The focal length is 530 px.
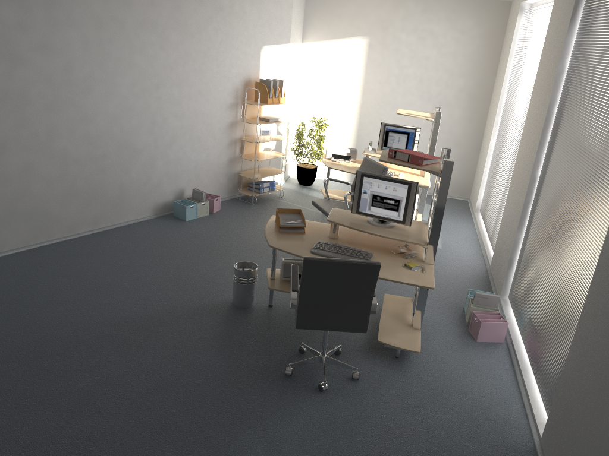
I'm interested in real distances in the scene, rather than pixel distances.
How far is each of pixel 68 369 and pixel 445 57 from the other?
6.70 m

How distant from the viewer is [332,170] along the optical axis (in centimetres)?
888

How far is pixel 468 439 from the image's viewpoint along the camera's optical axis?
11.1ft

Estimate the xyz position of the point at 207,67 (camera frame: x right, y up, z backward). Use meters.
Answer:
(-1.20, 1.99, -6.53)

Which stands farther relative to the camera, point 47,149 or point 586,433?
point 47,149

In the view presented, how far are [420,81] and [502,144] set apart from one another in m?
1.95

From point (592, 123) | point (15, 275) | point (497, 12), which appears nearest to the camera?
point (592, 123)

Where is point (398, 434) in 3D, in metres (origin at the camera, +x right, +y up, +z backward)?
(0.60, -1.32, -3.38)

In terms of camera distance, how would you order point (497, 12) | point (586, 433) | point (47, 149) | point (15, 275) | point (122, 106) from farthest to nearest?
point (497, 12) > point (122, 106) > point (47, 149) > point (15, 275) > point (586, 433)

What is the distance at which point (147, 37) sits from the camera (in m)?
5.77

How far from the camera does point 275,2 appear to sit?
23.3 feet

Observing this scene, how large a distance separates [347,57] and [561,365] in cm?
605

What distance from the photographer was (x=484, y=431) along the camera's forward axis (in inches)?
137

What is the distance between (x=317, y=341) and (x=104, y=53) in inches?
144

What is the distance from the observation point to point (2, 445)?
300 centimetres

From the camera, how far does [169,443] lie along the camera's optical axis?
313cm

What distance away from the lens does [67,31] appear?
16.7 feet

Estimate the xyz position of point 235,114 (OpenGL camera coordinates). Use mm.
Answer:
(-937, 1540, -7131)

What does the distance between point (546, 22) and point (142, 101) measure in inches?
182

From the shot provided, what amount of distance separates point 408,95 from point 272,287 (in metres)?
4.91

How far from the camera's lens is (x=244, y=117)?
7.29m

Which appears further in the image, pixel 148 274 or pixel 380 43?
pixel 380 43

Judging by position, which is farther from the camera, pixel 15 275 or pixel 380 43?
pixel 380 43
